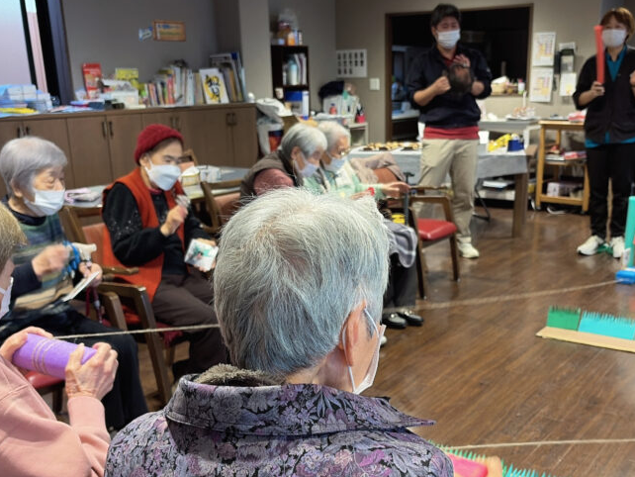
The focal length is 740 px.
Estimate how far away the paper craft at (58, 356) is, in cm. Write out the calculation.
Edge pixels: (12, 362), (96, 352)
Actual span ≈ 13.8 cm
Span in the image = √((96 - 12)² + (362 - 352)²) = 85 px
Distance = focal length × actual span / span in the image = 740 × 13.8 / 85 = 120.1 cm
